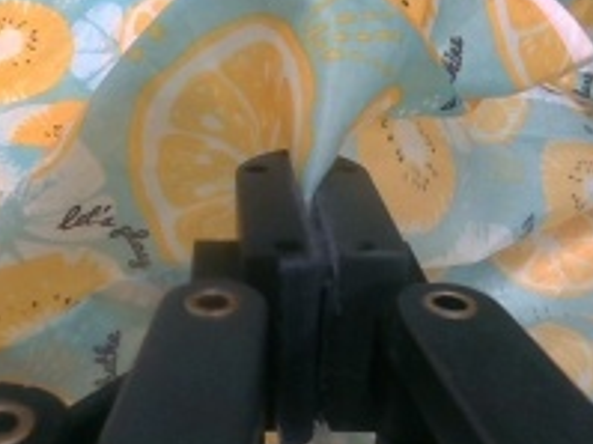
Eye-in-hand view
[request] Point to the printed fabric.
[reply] 216,135
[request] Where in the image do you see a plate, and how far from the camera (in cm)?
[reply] not visible
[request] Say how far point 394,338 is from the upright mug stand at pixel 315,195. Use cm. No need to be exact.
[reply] not in view
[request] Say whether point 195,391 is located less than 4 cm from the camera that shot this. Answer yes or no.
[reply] no
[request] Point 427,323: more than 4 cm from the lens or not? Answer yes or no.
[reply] yes
